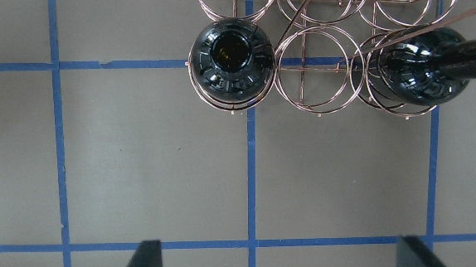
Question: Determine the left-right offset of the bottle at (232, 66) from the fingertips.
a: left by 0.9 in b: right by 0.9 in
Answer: a: left by 0.9 in

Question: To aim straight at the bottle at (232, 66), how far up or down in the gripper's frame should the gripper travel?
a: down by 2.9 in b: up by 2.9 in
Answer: b: up by 2.9 in

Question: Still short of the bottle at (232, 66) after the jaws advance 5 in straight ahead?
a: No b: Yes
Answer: a: No

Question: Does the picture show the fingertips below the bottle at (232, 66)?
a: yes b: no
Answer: a: yes

